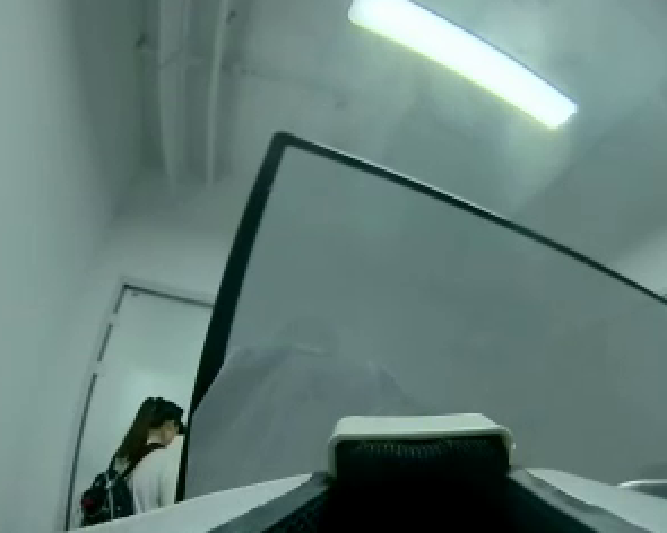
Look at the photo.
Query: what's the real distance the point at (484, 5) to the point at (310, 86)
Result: Around 4.1 feet
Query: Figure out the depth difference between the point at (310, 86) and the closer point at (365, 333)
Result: Around 6.5 feet
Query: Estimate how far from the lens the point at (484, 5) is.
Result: Around 5.6 feet
